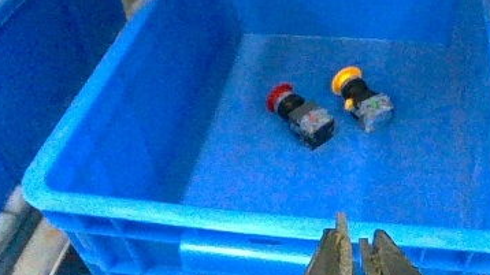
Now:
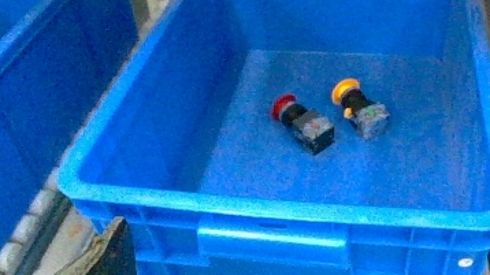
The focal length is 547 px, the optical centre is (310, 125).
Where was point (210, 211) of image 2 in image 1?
[193, 226]
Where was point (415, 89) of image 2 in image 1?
[420, 77]
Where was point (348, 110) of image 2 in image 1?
[349, 101]
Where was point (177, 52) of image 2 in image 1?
[163, 38]
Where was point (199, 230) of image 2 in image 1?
[181, 246]
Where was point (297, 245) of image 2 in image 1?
[290, 263]
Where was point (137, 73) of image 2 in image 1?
[117, 62]
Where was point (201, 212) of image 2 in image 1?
[184, 227]
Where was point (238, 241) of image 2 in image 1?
[224, 257]
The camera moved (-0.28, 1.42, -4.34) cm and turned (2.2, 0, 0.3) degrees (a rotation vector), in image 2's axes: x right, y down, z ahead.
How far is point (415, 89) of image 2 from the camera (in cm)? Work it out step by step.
Same point in image 1: (420, 77)
Lens distortion: small
Corrected for the turn = (420, 77) rotated by (-2.2, 0, -0.3) degrees = (420, 98)
Parallax in y = 98 - 89 = 9 px, too small to triangulate
Estimated depth ≈ 71.8 cm
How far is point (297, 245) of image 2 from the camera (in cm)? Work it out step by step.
Same point in image 1: (290, 263)
Lens distortion: small
Corrected for the turn = (290, 263) rotated by (-2.2, 0, -0.3) degrees = (291, 286)
Parallax in y = 286 - 245 = 41 px
Pixels from centre = 286 - 125 = 161 px
Depth = (focal length × move down - pixels from centre × move ahead) / parallax = (547 × 1.42 - 161 × (-4.34)) / 41 = (776.74 - (-698.74)) / 41 = 1475.48 / 41 = 36.0 cm
